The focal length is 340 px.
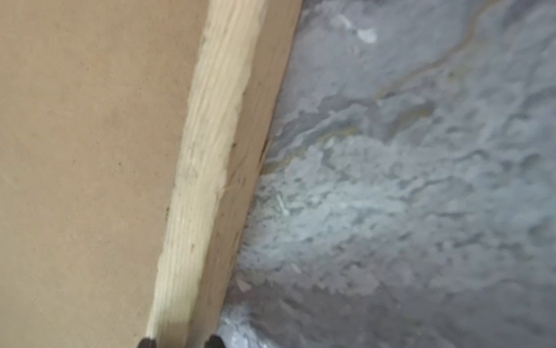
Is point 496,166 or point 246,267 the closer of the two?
point 496,166

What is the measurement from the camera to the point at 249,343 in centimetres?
10.6

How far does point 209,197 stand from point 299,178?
0.024m

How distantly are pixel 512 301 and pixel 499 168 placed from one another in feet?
0.080

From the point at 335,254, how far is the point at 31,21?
123 mm

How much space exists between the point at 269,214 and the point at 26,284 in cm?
11.5

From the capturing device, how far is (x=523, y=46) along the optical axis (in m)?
0.075

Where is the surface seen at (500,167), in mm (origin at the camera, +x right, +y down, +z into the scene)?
(40, -1, 79)

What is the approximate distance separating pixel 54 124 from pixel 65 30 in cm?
3.1

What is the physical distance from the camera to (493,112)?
78 mm

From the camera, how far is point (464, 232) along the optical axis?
8.3 centimetres

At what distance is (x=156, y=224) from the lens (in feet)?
0.320

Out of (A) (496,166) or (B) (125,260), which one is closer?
(A) (496,166)

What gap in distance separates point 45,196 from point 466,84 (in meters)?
0.130

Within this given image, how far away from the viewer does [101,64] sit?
0.092 meters

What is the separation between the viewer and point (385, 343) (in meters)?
0.092

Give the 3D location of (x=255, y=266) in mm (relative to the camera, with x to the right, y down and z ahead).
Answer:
(-7, 25, 101)

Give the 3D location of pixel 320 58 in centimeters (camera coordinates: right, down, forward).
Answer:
(0.9, -2.6, 8.6)

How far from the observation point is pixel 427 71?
0.080 meters

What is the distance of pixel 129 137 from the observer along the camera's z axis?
0.304ft
